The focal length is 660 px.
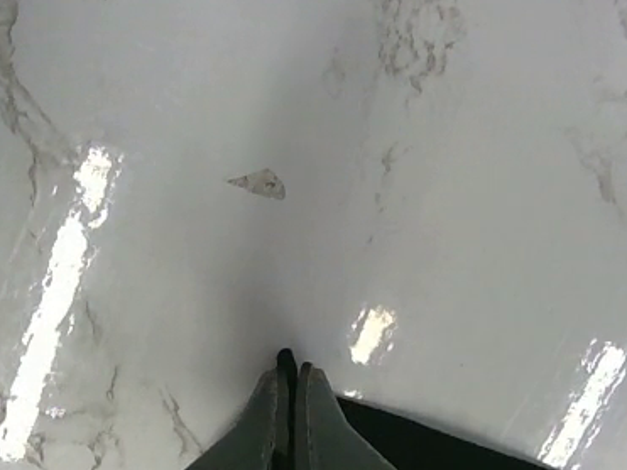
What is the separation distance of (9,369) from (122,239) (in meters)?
0.040

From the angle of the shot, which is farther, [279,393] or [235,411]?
[235,411]

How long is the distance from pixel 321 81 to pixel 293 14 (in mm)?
14

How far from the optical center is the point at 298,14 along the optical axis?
13.4 centimetres

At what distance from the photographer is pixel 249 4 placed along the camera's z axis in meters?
0.132

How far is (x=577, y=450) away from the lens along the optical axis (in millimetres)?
163

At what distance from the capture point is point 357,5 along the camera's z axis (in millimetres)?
135

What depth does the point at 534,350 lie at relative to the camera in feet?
0.509

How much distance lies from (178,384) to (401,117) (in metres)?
0.076

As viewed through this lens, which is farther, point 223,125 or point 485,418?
point 485,418

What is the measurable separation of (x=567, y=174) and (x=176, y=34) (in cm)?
8.7

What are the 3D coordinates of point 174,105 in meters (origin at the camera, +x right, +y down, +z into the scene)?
(-0.028, -0.026, 0.135)

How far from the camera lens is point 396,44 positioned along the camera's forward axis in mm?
137

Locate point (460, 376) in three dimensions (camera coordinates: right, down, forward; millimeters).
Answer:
(35, 34, 155)

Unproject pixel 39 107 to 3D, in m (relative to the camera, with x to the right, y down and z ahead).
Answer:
(-0.054, -0.025, 0.132)

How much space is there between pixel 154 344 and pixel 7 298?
3.3cm

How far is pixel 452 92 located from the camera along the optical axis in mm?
140

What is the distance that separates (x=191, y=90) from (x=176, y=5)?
16mm

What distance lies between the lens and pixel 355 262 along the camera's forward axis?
5.75 inches

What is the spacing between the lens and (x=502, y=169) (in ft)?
0.476

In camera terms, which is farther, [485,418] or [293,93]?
[485,418]
